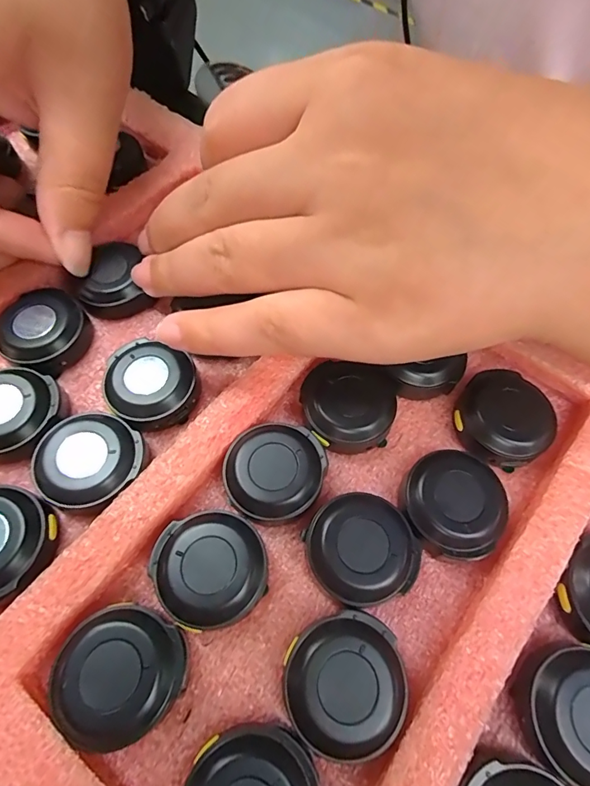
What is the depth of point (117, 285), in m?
0.158
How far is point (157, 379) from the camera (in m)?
0.140
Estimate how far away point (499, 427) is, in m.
0.133
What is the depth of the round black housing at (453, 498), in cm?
12.9
